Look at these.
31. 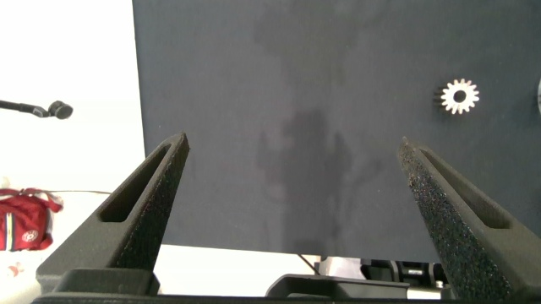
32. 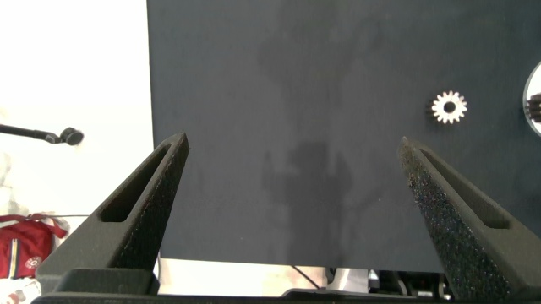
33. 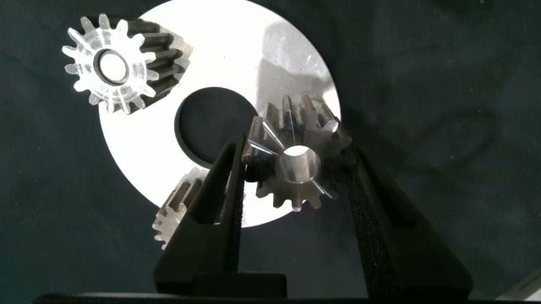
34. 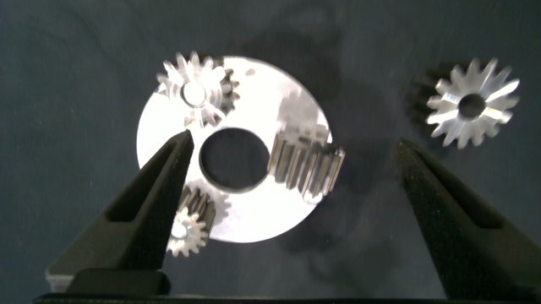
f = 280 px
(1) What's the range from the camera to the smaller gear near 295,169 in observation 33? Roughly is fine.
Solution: 0.11 m
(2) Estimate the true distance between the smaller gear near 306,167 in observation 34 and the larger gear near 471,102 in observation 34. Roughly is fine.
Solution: 0.10 m
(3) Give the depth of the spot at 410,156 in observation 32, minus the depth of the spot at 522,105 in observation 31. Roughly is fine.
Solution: -0.23 m
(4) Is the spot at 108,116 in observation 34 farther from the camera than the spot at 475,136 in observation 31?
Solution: No
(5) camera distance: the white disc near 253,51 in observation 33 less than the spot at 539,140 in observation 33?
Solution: Yes
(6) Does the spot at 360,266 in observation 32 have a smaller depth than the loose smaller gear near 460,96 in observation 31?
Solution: No
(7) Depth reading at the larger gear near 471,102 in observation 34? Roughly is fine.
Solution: 0.16 m
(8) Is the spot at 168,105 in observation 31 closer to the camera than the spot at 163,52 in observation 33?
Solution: No
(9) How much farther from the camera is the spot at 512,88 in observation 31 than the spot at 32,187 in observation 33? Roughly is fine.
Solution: 0.16 m
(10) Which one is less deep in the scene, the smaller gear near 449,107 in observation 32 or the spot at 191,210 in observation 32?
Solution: The smaller gear near 449,107 in observation 32
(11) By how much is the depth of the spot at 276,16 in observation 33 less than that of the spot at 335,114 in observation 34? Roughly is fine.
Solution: 0.06 m
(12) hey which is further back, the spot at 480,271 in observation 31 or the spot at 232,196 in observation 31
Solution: The spot at 232,196 in observation 31
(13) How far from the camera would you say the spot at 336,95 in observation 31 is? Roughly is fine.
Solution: 0.38 m
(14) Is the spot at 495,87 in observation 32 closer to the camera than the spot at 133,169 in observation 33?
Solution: No
